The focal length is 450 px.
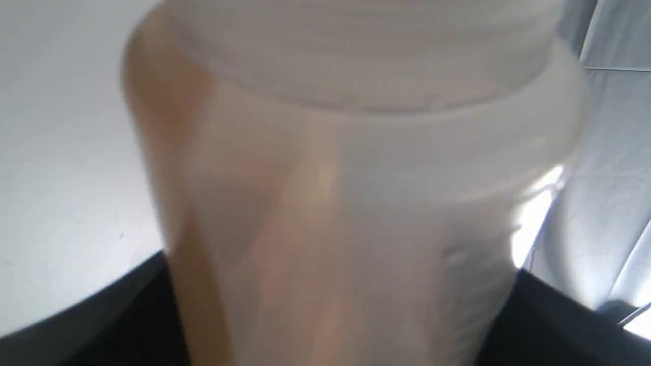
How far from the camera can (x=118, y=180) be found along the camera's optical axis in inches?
12.41

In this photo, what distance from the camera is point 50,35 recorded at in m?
0.249

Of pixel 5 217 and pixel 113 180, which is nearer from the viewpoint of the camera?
pixel 5 217

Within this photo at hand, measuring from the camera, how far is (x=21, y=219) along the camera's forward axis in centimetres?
25.2

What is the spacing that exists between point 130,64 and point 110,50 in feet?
0.050

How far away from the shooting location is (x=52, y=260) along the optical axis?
0.906 ft

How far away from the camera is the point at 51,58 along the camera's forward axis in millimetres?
252

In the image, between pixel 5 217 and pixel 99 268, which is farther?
pixel 99 268

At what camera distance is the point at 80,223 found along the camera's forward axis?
291 mm

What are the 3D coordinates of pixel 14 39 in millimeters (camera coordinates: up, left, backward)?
(67, 157, -230)

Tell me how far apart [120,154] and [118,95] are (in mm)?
40

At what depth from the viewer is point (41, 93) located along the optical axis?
250 millimetres

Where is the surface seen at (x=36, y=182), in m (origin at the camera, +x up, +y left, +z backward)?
(-0.006, 0.163, -0.257)

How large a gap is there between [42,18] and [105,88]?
0.186ft

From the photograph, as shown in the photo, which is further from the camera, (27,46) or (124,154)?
(124,154)

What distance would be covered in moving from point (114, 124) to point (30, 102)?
6.2cm

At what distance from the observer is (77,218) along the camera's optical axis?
28.8 cm

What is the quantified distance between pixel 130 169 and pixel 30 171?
7.6 centimetres

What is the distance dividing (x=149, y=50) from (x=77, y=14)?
5.0 centimetres

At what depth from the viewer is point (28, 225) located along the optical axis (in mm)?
257

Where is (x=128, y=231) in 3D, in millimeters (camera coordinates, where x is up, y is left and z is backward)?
(-43, 144, -333)
